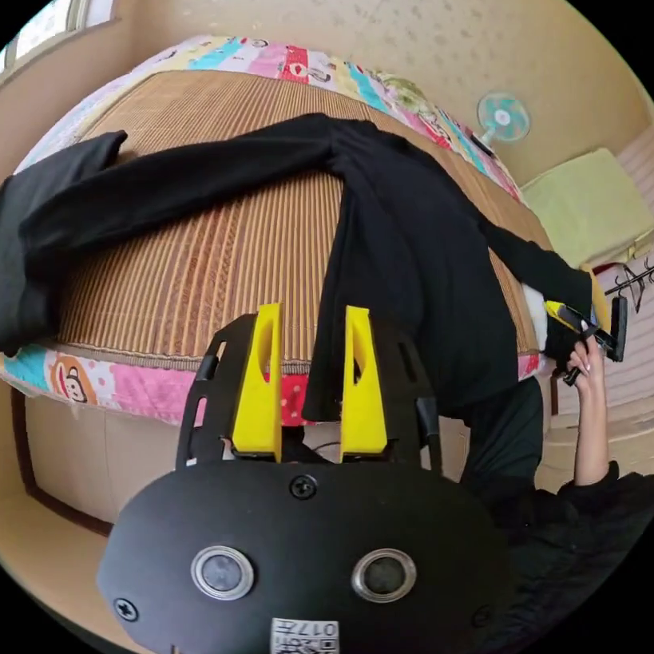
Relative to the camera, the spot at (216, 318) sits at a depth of 285 millimeters.
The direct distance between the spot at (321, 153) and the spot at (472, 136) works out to 1957 millimeters.
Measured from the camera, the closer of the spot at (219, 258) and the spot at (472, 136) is the spot at (219, 258).
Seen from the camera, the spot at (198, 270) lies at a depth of 293 millimeters.
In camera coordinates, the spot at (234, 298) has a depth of 301 millimeters.
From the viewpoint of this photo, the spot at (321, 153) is 404 millimeters away.
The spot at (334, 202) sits 420 millimeters from the camera.
